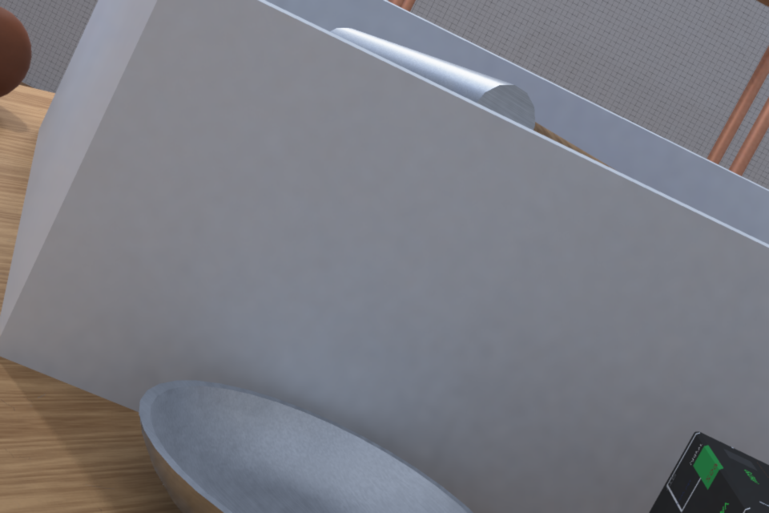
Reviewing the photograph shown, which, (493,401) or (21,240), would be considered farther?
(21,240)

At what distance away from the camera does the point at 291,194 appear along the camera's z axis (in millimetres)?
458

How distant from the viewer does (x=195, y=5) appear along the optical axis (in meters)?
0.44

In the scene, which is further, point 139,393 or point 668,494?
point 139,393

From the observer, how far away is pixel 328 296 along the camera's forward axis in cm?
46.8

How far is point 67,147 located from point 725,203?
38.0cm

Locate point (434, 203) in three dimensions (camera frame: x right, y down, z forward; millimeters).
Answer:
(14, -15, 466)

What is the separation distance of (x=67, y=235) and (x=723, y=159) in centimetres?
379.7

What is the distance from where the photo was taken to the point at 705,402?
49.7 cm

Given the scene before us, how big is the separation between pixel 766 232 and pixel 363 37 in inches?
11.07

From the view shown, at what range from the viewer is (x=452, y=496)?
0.46 metres

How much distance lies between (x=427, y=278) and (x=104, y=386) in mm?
96

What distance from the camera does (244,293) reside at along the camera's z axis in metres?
0.46

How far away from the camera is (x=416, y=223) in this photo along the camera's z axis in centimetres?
46.6

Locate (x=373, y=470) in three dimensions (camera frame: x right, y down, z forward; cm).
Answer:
(-0.3, 6.1, 46.8)

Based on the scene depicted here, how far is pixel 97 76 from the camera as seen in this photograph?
530 millimetres

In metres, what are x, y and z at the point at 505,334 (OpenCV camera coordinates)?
(0.035, 0.023, 0.480)

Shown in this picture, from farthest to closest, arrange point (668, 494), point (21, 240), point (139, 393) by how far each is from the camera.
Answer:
point (21, 240) → point (139, 393) → point (668, 494)

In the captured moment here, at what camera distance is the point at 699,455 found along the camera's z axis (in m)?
0.42

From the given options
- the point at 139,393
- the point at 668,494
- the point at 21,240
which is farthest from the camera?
the point at 21,240

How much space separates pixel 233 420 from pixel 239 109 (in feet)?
0.28

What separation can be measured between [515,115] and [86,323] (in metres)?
0.16
